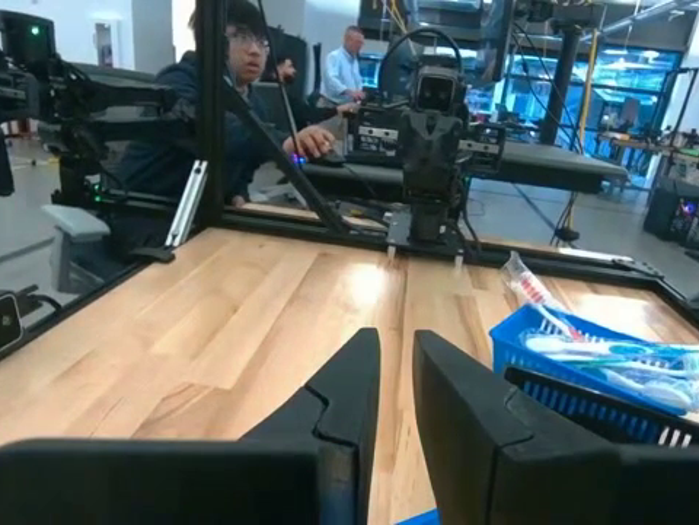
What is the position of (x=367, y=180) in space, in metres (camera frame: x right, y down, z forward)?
(0.041, -0.181, 1.043)

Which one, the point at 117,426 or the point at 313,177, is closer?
the point at 117,426

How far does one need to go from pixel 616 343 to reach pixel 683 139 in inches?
200.35

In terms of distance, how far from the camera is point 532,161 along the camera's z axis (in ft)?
3.415

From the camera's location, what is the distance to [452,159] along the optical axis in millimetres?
563

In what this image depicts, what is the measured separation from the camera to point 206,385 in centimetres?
39.3

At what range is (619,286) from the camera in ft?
2.389

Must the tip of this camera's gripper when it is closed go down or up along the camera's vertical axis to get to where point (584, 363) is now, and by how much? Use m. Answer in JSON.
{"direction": "down", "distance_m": 0.068}

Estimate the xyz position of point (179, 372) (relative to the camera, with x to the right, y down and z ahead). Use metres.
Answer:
(-0.145, 0.094, 0.407)

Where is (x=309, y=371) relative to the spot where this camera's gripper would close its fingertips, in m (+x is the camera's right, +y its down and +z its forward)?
(-0.049, 0.079, 0.320)

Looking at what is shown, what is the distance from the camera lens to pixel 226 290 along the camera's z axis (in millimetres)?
567

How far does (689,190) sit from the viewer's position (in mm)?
4170

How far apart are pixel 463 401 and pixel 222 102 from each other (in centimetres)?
73.4

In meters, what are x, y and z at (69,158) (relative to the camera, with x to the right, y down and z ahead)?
(-0.466, -0.173, 0.792)

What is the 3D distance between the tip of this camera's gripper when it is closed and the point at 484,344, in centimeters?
42.7

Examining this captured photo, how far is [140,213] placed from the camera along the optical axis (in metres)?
0.796

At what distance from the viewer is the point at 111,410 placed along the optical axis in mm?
354

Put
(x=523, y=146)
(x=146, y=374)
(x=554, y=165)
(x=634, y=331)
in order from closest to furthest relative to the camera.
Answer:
(x=146, y=374) < (x=634, y=331) < (x=554, y=165) < (x=523, y=146)

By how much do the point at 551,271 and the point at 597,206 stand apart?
5517 mm

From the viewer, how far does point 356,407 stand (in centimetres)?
6.8

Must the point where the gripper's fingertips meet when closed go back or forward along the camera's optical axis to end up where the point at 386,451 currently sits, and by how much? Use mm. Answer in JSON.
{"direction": "forward", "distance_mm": 234}

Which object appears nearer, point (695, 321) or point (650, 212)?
point (695, 321)

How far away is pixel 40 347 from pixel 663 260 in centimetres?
445.2

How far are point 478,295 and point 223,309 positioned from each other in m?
0.335

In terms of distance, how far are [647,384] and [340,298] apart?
334 mm

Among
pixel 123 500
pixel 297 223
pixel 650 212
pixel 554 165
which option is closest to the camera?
pixel 123 500

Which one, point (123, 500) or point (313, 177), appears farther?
point (313, 177)
